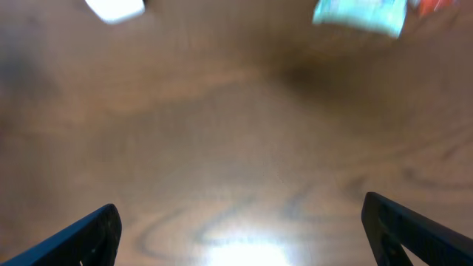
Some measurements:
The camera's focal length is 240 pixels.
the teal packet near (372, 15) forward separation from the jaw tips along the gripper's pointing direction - 30.5 centimetres
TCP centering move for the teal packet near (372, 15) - 19.3 centimetres right, 8.2 centimetres up
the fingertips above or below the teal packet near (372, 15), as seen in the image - below
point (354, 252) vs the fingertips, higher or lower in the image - lower
